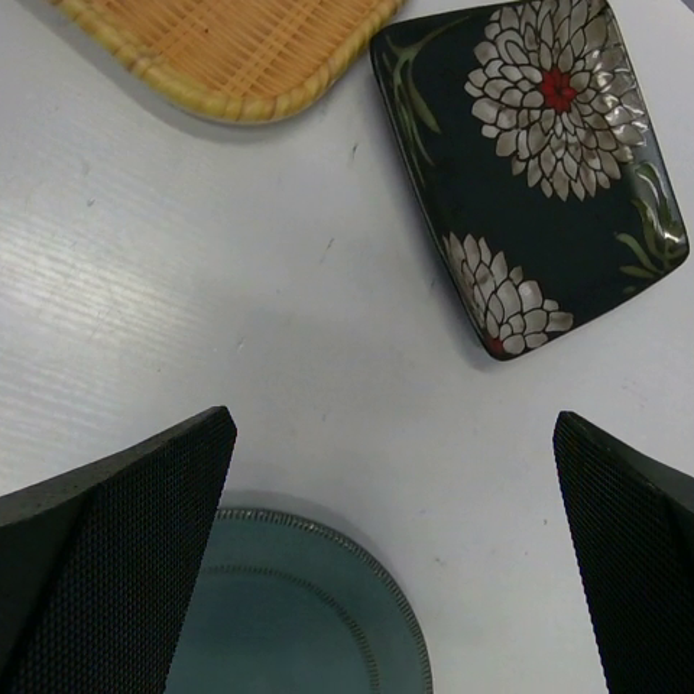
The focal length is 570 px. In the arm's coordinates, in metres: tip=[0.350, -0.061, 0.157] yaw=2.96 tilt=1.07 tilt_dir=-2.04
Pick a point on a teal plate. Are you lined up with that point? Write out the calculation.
Teal plate: at (292, 615)
Going straight down, the gripper lands at: (266, 415)
Gap right in the picture ≈ 0.015 m
Gap up in the picture ≈ -0.096 m
Picture right, in the arm's axes = (cos(yaw), sin(yaw)) = (cos(2.96), sin(2.96)) = (-0.984, 0.181)
Picture up, in the arm's axes = (-sin(yaw), cos(yaw)) = (-0.181, -0.984)
Move = gap right × picture right + gap up × picture up = 0.015 × (-0.984, 0.181) + (-0.096) × (-0.181, -0.984) = (0.003, 0.097) m
Target = tip + move = (0.350, -0.061) + (0.003, 0.097) = (0.353, 0.036) m
Length of the move = √(0.003² + 0.097²) = 0.097 m
Lined up (within 0.02 m)? 0.097 ≥ 0.02, so no
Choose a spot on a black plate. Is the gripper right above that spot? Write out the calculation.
Black plate: at (538, 159)
Going straight down, the gripper lands at: (266, 415)
Gap right in the picture ≈ 0.158 m
Gap up in the picture ≈ 0.161 m
Picture right, in the arm's axes = (cos(yaw), sin(yaw)) = (cos(2.96), sin(2.96)) = (-0.984, 0.181)
Picture up, in the arm's axes = (-sin(yaw), cos(yaw)) = (-0.181, -0.984)
Move = gap right × picture right + gap up × picture up = 0.158 × (-0.984, 0.181) + 0.161 × (-0.181, -0.984) = (-0.185, -0.130) m
Target = tip + move = (0.350, -0.061) + (-0.185, -0.130) = (0.165, -0.191) m
Length of the move = √((-0.185)² + (-0.130)²) = 0.226 m
Lined up (within 0.02 m)? 0.226 ≥ 0.02, so no
